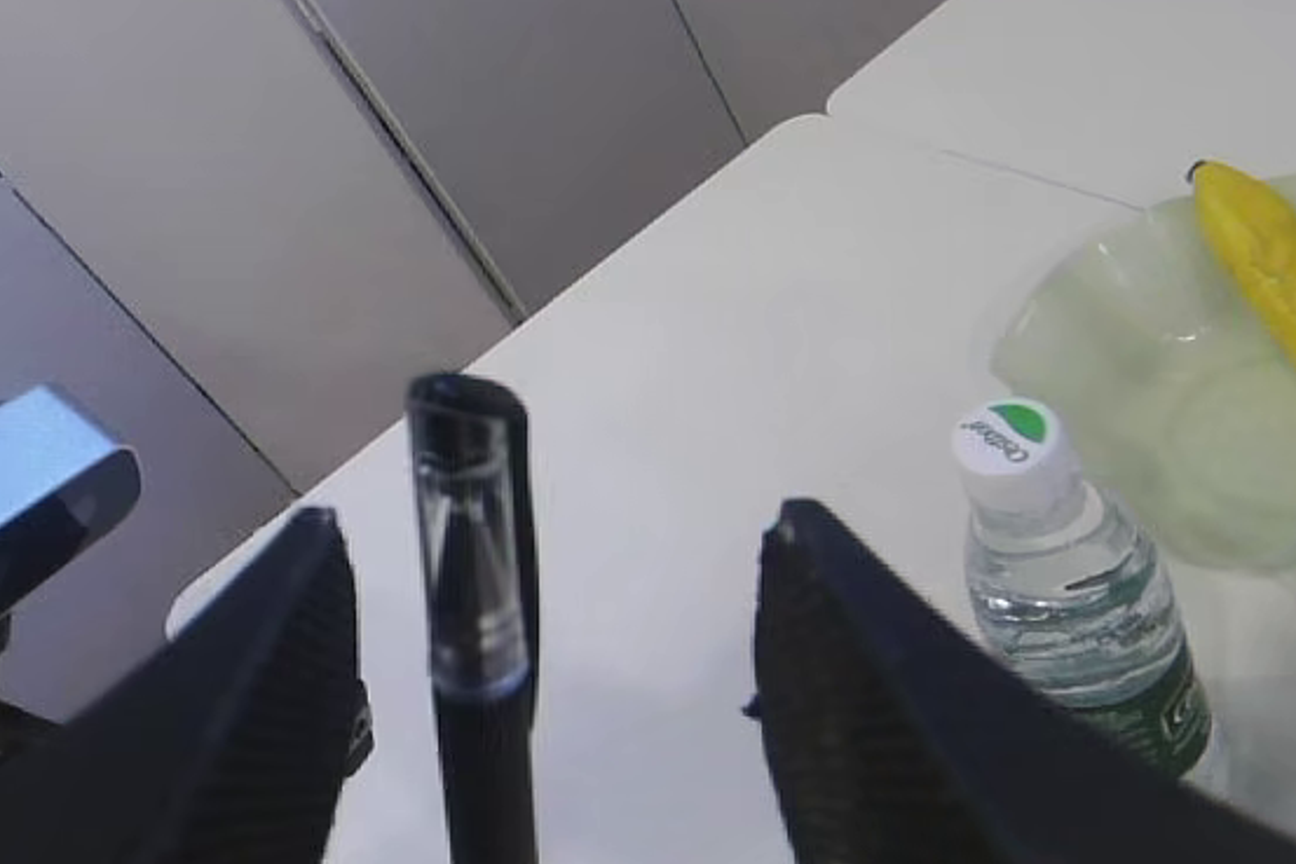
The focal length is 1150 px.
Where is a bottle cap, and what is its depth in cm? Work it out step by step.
Location: (1018, 467)
Edge pixels: (989, 404), (1039, 512)
Span in the image = √((1039 - 989)² + (512 - 404)²) = 119 px
Physical span ≈ 3.4 cm
Distance from the camera = focal length · physical span / span in the image = 1150 · 3.4 / 119 = 32.9 cm
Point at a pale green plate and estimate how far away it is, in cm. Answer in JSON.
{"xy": [1175, 392], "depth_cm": 54.3}
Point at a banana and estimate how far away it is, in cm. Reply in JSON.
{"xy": [1252, 228], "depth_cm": 52.0}
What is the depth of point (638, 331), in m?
0.803
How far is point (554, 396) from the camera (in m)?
0.795
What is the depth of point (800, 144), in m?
0.885
